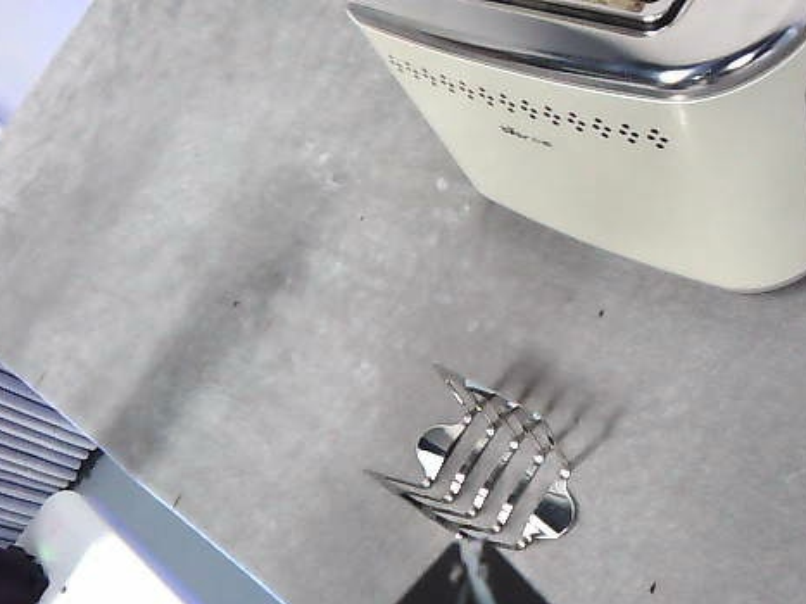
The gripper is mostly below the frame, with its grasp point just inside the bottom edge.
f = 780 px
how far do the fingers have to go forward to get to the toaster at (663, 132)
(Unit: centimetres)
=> About 22.4 centimetres.
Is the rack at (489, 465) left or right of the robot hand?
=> Pretty sure it's right.
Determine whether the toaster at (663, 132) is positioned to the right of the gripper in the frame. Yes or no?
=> yes
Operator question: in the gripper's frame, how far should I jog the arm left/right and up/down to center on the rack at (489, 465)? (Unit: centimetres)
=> It's 1.1 centimetres right and 12.8 centimetres down in the gripper's frame.
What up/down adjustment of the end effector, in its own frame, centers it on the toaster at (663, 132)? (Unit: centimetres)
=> Shift 6.4 centimetres up.
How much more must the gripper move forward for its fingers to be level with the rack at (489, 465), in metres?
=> 0.321 metres.
